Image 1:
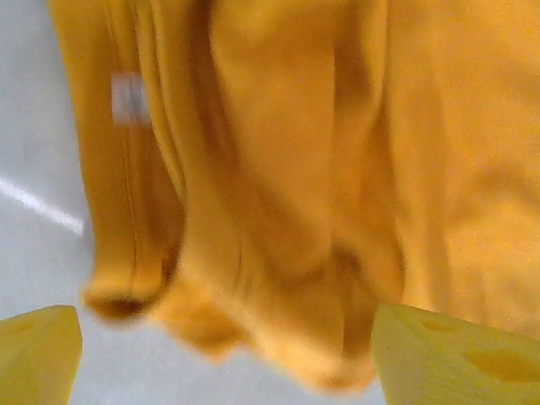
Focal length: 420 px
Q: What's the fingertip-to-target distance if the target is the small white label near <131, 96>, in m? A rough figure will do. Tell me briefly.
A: roughly 0.09 meters
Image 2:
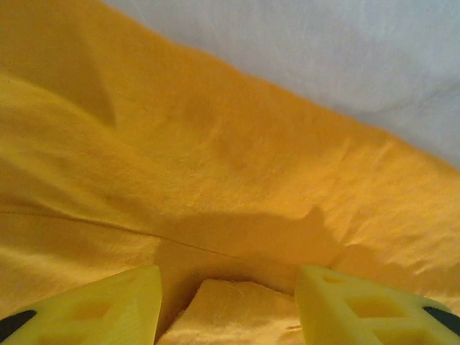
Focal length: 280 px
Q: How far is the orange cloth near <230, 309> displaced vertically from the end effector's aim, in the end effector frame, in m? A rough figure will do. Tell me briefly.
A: Moving 0.04 meters down aligns it.
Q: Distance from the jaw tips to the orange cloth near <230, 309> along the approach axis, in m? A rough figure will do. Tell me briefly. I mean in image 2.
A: 0.02 meters in the pointing direction.
